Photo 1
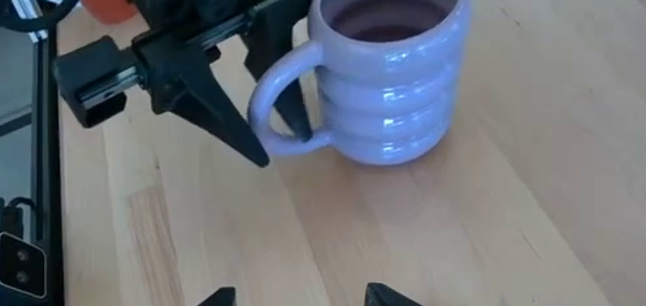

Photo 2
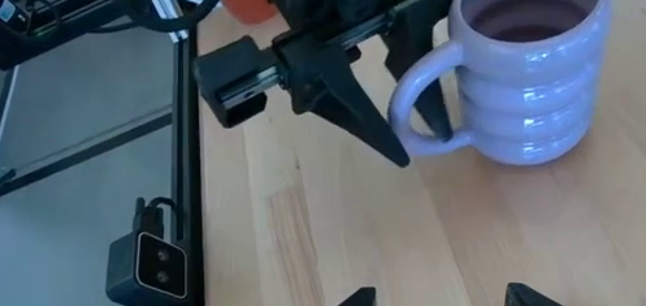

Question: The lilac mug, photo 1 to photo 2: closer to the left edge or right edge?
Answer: Right edge.

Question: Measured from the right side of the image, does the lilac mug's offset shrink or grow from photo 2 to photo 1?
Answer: Grow.

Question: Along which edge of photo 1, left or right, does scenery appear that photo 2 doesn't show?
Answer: Right.

